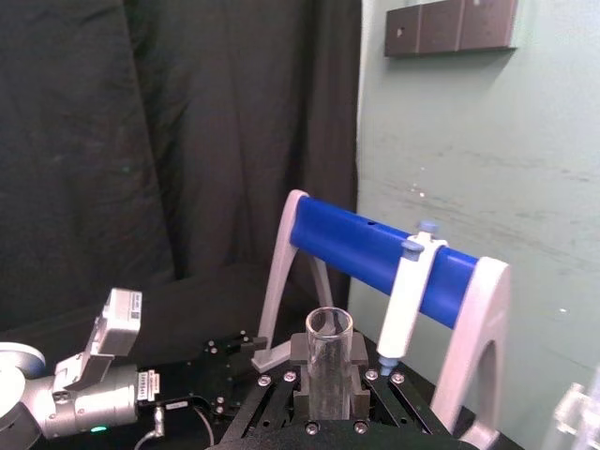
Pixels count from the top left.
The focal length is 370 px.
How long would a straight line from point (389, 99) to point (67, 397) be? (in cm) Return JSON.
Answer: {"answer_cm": 80.1}
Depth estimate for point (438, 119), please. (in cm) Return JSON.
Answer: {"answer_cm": 76.4}
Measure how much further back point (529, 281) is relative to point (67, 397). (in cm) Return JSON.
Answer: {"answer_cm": 35.8}
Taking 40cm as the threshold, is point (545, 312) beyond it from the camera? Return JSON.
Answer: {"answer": true}
